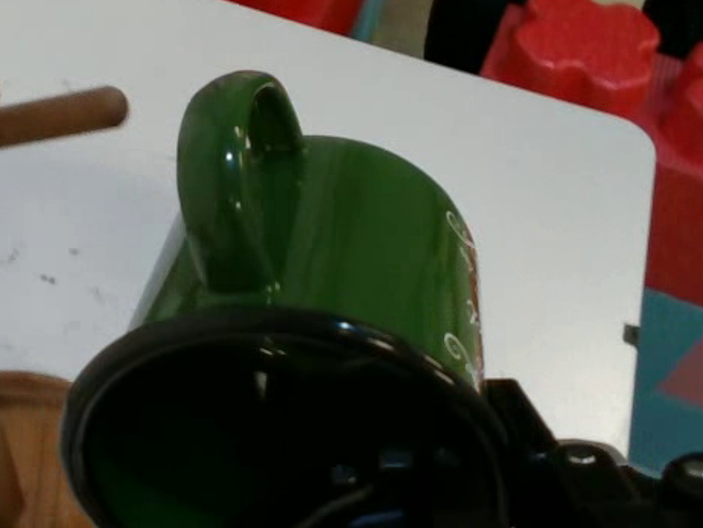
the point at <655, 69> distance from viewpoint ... 841 millimeters
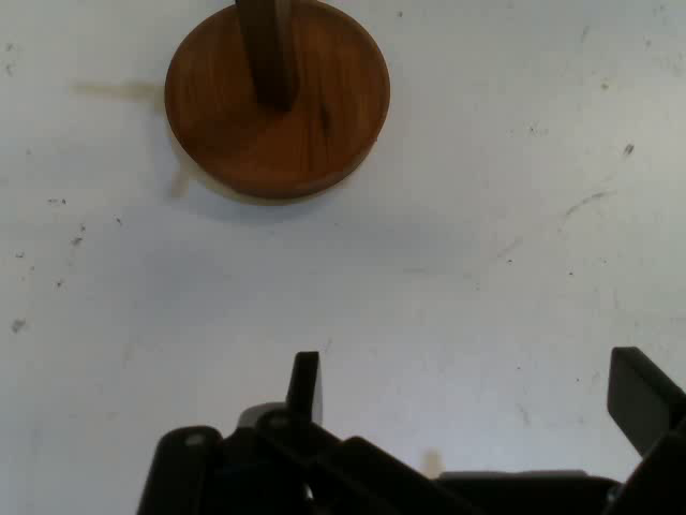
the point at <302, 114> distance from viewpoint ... 430 millimeters
